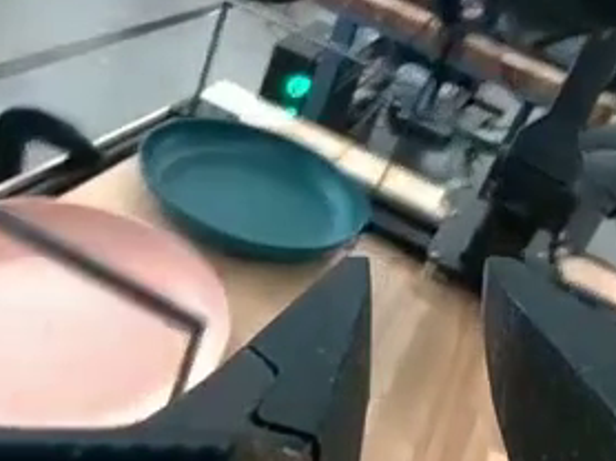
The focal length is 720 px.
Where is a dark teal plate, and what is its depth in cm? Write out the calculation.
Location: (249, 191)
Opposite edges: (140, 157), (359, 230)
Apparent size = √((359 − 140)² + (230 − 157)²) = 231 px
Actual size ≈ 18.9 cm
Depth = focal length × actual size ÷ apparent size = 720 × 18.9 ÷ 231 = 58.9 cm
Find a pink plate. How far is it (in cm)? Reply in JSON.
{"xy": [14, 344], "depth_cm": 41.1}
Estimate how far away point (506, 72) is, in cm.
170.4
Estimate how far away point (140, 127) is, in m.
0.741
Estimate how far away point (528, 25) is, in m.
0.349
